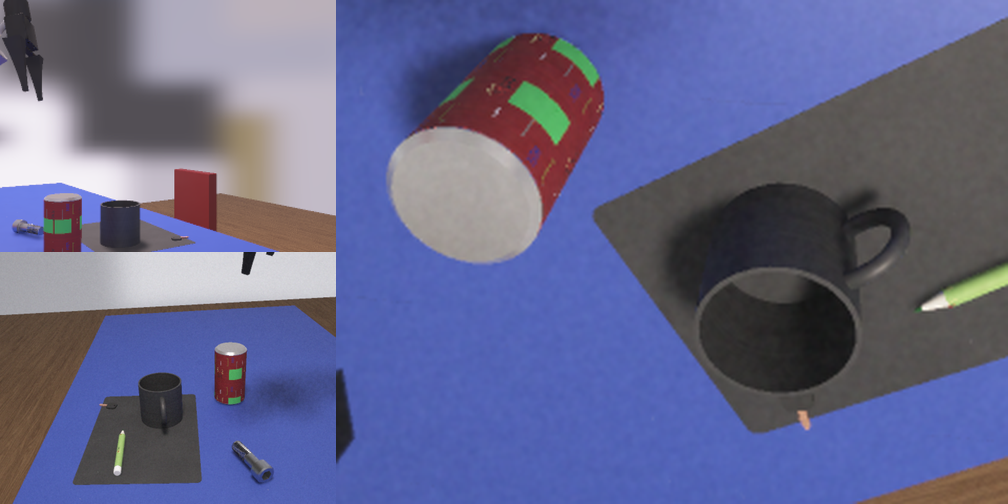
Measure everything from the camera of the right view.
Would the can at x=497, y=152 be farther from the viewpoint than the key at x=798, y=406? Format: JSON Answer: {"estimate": false}
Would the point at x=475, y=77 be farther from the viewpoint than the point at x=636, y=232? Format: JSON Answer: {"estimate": false}
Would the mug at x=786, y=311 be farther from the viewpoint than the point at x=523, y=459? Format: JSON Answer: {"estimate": false}
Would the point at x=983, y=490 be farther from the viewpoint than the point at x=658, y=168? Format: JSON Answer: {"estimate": true}
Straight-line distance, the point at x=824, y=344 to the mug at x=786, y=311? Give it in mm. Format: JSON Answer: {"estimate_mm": 47}
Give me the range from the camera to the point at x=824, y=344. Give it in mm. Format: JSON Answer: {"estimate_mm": 430}
